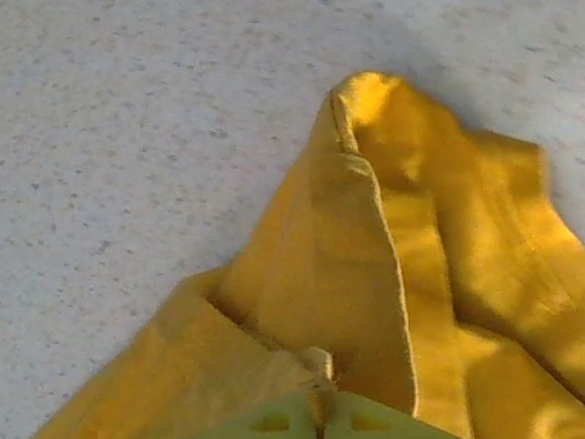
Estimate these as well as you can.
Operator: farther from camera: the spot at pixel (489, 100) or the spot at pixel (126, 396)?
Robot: spot at pixel (126, 396)
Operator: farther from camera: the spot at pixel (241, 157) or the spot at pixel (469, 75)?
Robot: spot at pixel (241, 157)
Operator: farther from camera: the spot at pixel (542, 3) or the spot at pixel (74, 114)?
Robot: spot at pixel (74, 114)
